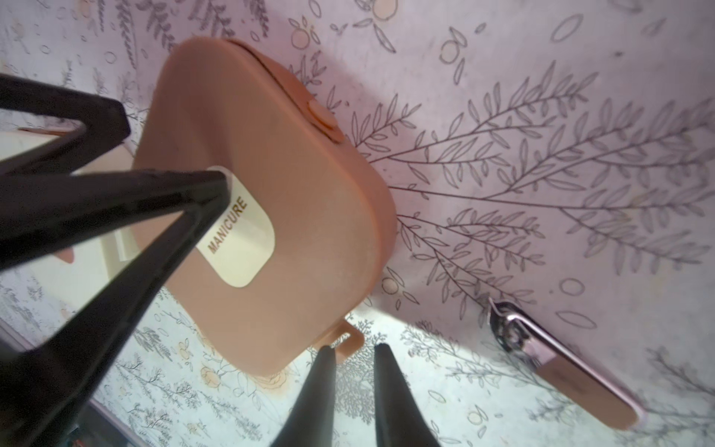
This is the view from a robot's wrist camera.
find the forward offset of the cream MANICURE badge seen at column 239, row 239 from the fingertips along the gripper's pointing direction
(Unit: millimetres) About 22mm along the axis.
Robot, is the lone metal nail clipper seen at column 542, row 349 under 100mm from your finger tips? Yes
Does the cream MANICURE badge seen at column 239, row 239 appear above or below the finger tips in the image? The cream MANICURE badge seen at column 239, row 239 appears above the finger tips in the image.
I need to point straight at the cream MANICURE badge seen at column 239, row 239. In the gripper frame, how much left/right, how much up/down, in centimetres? It's 4.6cm left and 3.7cm up.
